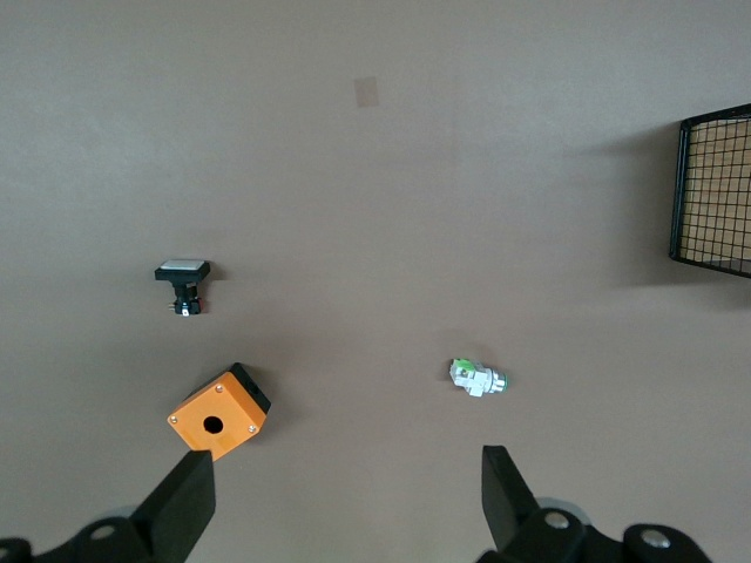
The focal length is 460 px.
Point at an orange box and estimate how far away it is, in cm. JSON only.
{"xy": [218, 411], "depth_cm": 49.8}
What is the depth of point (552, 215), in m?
0.513
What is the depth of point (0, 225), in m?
0.511
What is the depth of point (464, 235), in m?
0.518
